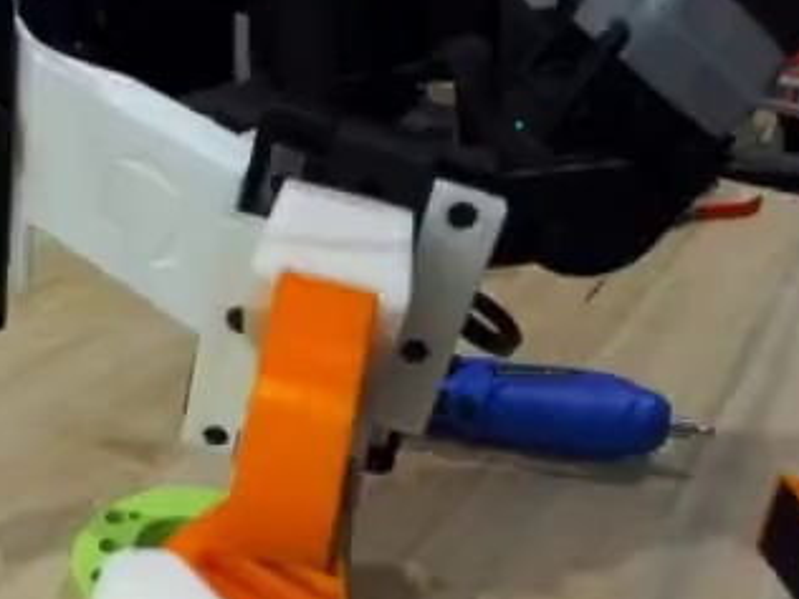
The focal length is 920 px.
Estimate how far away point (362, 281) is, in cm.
17.7
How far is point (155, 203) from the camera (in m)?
0.265
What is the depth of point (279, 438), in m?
0.154
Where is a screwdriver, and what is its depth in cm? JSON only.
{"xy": [567, 413], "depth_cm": 47.4}
